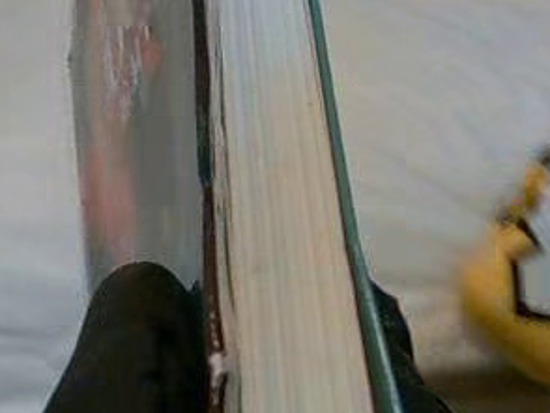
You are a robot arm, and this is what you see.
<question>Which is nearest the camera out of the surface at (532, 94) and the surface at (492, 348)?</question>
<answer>The nearer one is the surface at (492, 348).</answer>
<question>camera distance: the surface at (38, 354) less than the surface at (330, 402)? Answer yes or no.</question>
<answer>No</answer>
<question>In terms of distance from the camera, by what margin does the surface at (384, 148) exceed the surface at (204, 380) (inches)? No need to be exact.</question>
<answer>16 in behind.</answer>
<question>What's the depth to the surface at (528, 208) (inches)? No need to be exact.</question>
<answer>Estimated at 16 in.</answer>
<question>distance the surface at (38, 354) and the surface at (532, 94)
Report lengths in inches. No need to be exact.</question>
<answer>About 13 in.</answer>
